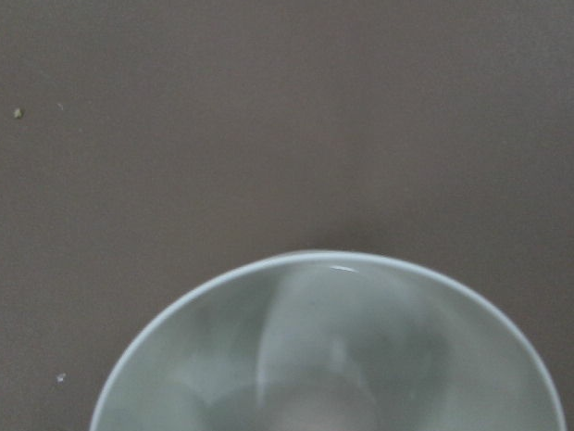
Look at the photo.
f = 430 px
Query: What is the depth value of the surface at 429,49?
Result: 16.7 centimeters.
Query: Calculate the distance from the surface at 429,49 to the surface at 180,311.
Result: 13.8 centimeters.
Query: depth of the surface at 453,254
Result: 16.4 centimeters.
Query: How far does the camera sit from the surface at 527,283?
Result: 16.4 centimeters.
